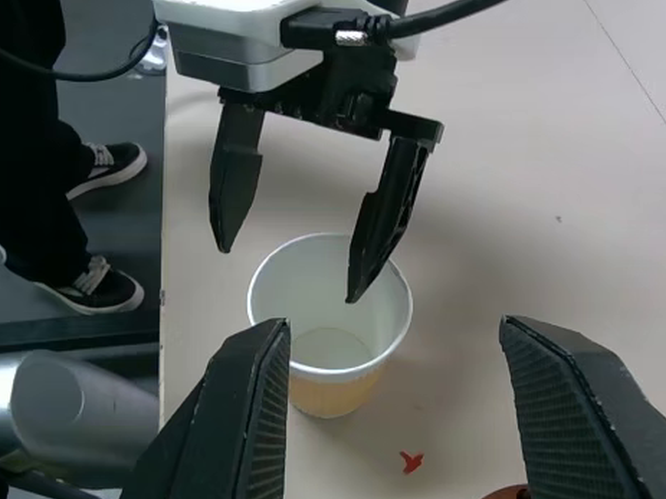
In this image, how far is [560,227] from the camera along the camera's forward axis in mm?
389

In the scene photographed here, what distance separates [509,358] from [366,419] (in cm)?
22.3

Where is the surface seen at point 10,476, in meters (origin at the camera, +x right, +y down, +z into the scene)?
(-0.244, 0.172, 0.418)

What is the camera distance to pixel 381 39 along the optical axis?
0.173 metres

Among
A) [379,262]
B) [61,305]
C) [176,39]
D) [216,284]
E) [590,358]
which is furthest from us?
[61,305]

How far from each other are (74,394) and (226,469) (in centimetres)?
44.3

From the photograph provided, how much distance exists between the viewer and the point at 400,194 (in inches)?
9.12

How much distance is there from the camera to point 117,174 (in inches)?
53.14

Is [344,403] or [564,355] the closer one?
[564,355]

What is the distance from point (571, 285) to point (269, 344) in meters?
0.320

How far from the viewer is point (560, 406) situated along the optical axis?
0.247 feet

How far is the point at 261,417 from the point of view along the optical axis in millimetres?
71

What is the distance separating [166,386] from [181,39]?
7.84 inches

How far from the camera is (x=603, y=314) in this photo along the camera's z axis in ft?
1.149

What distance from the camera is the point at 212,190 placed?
0.873ft

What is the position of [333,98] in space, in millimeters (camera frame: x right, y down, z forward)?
(0, -58, 223)

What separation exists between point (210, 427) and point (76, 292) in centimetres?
121.1

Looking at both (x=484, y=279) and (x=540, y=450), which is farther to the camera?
(x=484, y=279)

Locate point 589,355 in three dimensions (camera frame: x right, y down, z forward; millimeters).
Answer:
(35, 15, 77)

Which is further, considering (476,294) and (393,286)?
(476,294)

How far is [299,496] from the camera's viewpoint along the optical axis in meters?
0.285

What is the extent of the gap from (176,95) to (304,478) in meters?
0.305

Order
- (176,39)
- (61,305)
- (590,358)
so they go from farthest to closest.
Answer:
(61,305), (176,39), (590,358)
